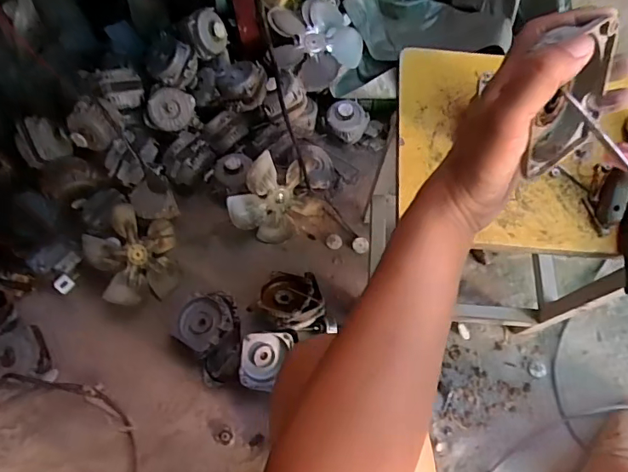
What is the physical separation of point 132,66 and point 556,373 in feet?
3.129

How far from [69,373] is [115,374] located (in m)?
0.081

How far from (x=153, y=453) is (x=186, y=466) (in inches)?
2.26

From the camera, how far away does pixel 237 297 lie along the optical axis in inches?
35.21

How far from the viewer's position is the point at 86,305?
86.6 cm

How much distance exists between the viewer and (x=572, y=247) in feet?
1.504

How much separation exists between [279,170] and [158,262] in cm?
27.4

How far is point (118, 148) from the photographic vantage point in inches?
31.39

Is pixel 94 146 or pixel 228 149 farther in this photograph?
pixel 228 149

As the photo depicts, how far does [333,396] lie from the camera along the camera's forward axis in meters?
0.273

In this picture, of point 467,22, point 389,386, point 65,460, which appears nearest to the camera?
point 389,386

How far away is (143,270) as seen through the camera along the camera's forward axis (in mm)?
836

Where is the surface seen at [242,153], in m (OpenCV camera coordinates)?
(-0.140, -0.162, 0.936)

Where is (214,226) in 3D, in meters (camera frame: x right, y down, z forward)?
(-0.197, -0.019, 0.933)

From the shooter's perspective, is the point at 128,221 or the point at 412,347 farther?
the point at 128,221

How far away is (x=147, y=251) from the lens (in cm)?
85.7

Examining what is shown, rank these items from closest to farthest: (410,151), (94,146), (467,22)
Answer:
(410,151) → (94,146) → (467,22)

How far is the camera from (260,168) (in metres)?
0.815

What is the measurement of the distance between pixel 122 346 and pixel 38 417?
0.171 metres

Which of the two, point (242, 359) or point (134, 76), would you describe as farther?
point (134, 76)

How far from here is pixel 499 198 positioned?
287 millimetres

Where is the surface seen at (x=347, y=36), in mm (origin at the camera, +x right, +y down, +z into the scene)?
(67, -396, 940)

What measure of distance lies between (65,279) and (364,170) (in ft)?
1.959
